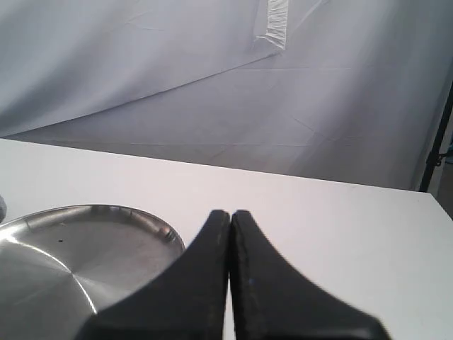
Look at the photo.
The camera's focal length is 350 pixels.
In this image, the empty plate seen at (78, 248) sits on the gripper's left.
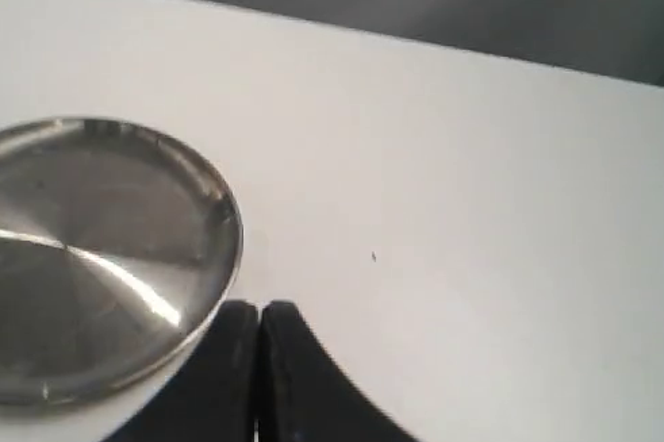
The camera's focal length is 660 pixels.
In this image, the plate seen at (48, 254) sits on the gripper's left.
